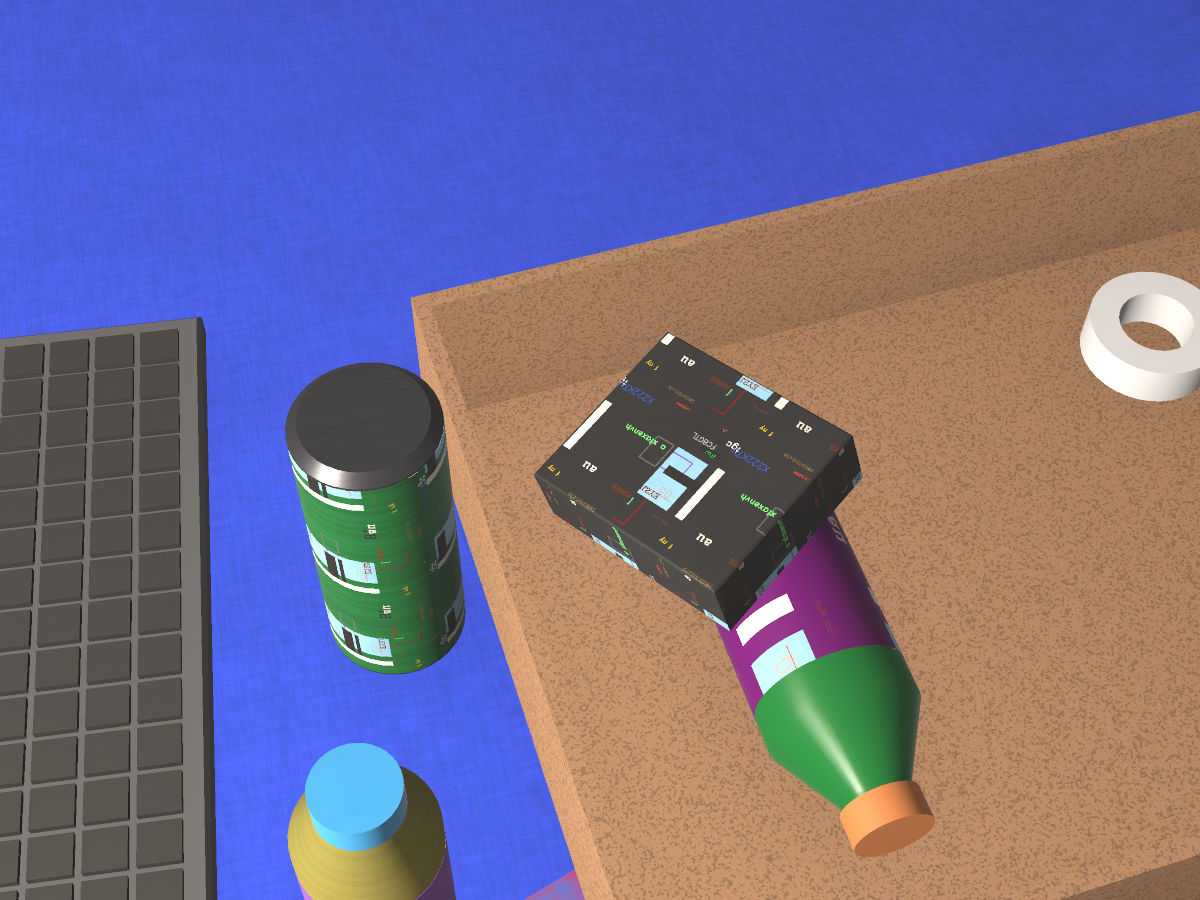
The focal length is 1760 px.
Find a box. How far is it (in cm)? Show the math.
Pixel: (700, 478)
Endpoints: (599, 405), (805, 542)
Apparent size = sqrt((805 - 599)^2 + (542 - 405)^2) = 247 px
Actual size: about 9.3 cm
Distance from the camera = focal length * actual size / apparent size = 1760 * 9.3 / 247 = 66.3 cm
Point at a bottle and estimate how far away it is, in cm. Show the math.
Pixel: (835, 692)
Endpoints: (776, 578), (903, 847)
Apparent size = sqrt((903 - 776)^2 + (847 - 578)^2) = 297 px
Actual size: about 10.3 cm
Distance from the camera = focal length * actual size / apparent size = 1760 * 10.3 / 297 = 61.0 cm
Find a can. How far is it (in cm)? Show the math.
Pixel: (379, 514)
Endpoints: (309, 535), (453, 501)
Apparent size = sqrt((453 - 309)^2 + (535 - 501)^2) = 148 px
Actual size: about 5.1 cm
Distance from the camera = focal length * actual size / apparent size = 1760 * 5.1 / 148 = 60.6 cm
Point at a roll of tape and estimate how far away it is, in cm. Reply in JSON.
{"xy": [1134, 359], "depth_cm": 74.2}
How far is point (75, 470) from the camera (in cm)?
71.6
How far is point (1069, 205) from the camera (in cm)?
76.7
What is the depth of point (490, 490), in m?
0.64
